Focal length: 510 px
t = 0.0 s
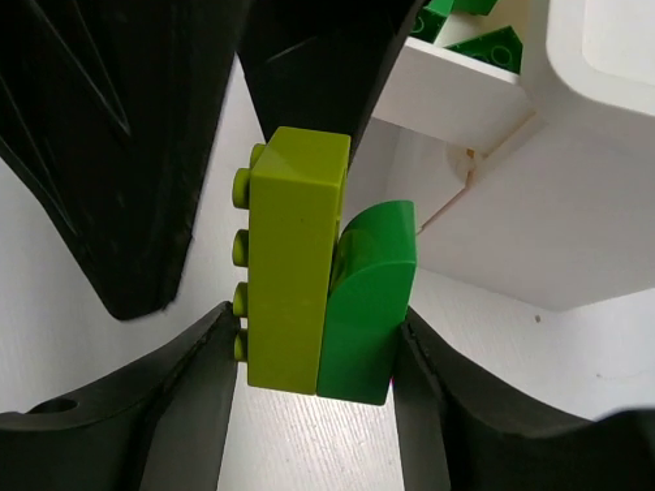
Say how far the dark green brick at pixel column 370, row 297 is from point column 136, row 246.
5.4cm
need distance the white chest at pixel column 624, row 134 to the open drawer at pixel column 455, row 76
7.6cm
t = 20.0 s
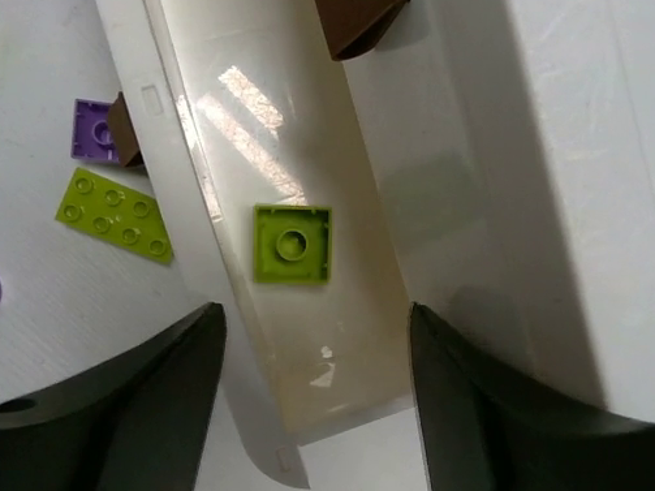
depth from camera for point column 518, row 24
7.3cm
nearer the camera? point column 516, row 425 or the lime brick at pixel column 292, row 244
Point column 516, row 425
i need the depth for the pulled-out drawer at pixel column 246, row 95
22.7cm
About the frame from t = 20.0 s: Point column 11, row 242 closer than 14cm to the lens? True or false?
False
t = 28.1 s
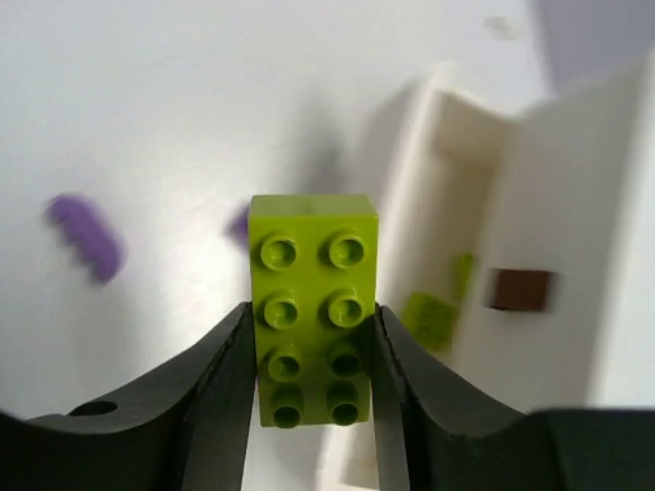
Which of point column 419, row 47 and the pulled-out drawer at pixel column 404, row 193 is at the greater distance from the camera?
Point column 419, row 47
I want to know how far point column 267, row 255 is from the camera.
12.7cm
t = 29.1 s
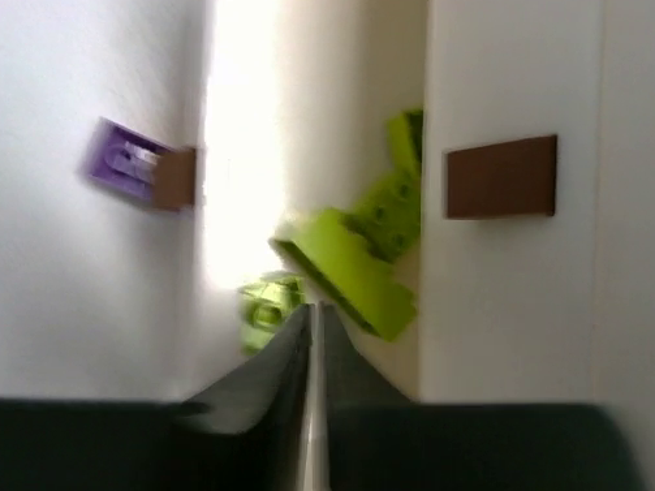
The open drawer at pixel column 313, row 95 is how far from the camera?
23.5cm
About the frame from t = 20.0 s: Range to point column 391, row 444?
33.0cm
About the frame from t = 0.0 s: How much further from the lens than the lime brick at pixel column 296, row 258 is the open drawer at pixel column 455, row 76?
11.7cm
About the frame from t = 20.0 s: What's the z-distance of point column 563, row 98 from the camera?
7.5cm
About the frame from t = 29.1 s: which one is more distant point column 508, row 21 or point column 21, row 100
Point column 21, row 100
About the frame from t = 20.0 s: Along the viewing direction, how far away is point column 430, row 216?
12.6cm
